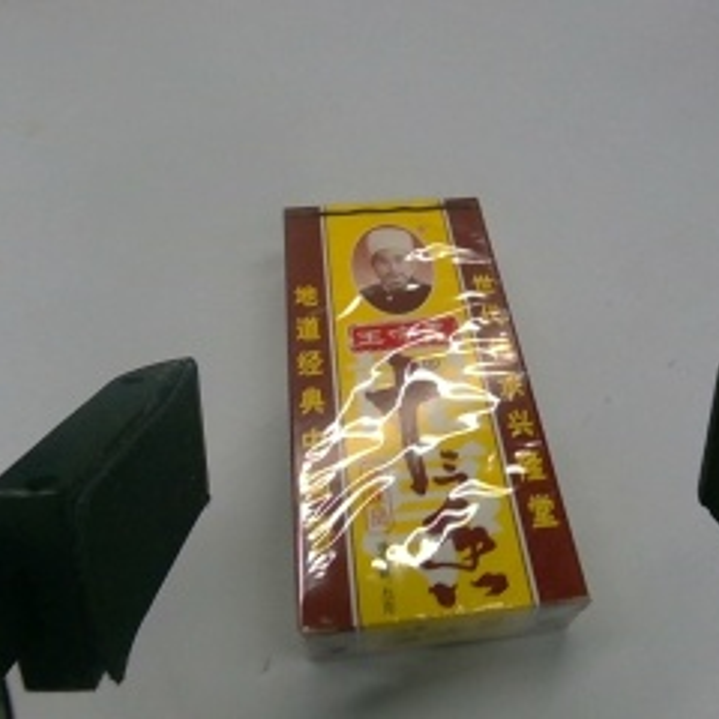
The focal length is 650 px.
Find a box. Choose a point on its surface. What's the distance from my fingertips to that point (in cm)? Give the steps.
Where the fingertips would meet: pixel (448, 403), depth ≈ 11.4 cm
Box: pixel (432, 537), depth ≈ 13.6 cm
Ahead = object depth - fingertip depth = 13.6 - 11.4 = 2.2 cm
Right of the fingertips ≈ -0.1 cm
Down from the fingertips ≈ 3.0 cm
Total distance = √(ahead² + right² + down²) = √(2.2² + (-0.1)² + 3.0²) = 3.7 cm
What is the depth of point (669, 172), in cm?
24.3
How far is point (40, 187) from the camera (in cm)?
22.7
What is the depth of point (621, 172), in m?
0.24
